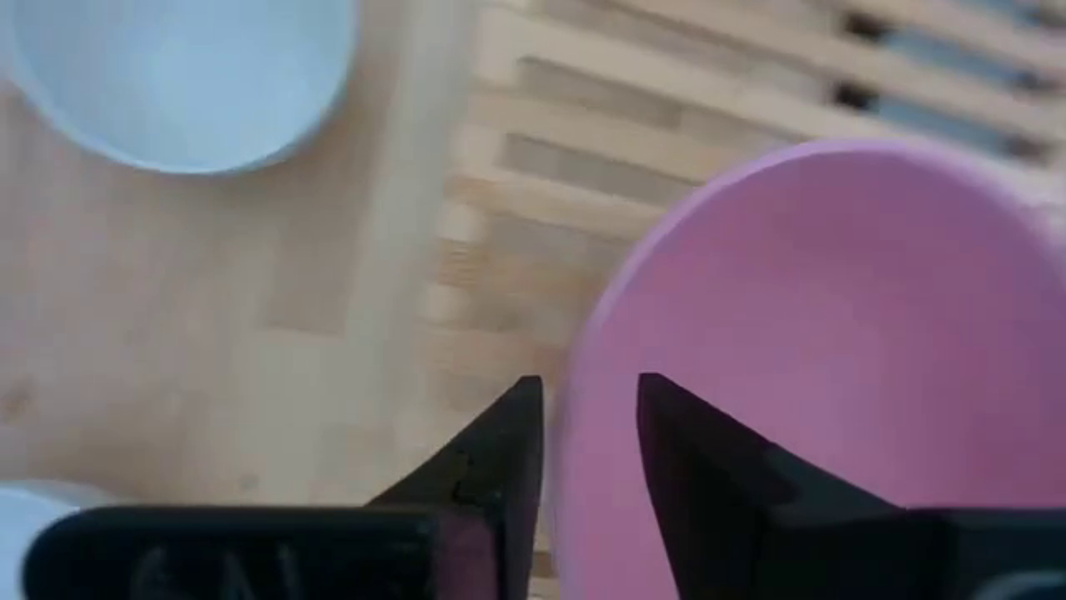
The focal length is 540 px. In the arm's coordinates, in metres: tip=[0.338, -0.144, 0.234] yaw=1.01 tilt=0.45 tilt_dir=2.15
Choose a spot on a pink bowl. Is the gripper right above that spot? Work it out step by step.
Pink bowl: pixel (838, 294)
Spot straight below the gripper: (478, 350)
Offset right in the picture ~ 0.082 m
Offset up in the picture ~ 0.023 m
Picture right, in the arm's axes = (cos(yaw), sin(yaw)) = (cos(1.01), sin(1.01)) = (0.532, 0.847)
Picture up, in the arm's axes = (-sin(yaw), cos(yaw)) = (-0.847, 0.532)
Move = offset right * picture right + offset up * picture up = 0.082 * (0.532, 0.847) + 0.023 * (-0.847, 0.532) = (0.024, 0.082) m
New position = tip + move = (0.338, -0.144) + (0.024, 0.082) = (0.362, -0.062) m
Length of the move = sqrt(0.024**2 + 0.082**2) = 0.085 m
Lined up (within 0.02 m)? 0.085 >= 0.02, so no
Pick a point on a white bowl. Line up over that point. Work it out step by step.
White bowl: pixel (190, 85)
Spot straight below the gripper: (478, 350)
Offset right in the picture ~ -0.160 m
Offset up in the picture ~ 0.144 m
Picture right, in the arm's axes = (cos(yaw), sin(yaw)) = (cos(1.01), sin(1.01)) = (0.532, 0.847)
Picture up, in the arm's axes = (-sin(yaw), cos(yaw)) = (-0.847, 0.532)
Move = offset right * picture right + offset up * picture up = -0.160 * (0.532, 0.847) + 0.144 * (-0.847, 0.532) = (-0.207, -0.059) m
New position = tip + move = (0.338, -0.144) + (-0.207, -0.059) = (0.131, -0.203) m
Length of the move = sqrt((-0.207)**2 + (-0.059)**2) = 0.215 m
Lined up before the move (within 0.02 m)? 0.215 >= 0.02, so no
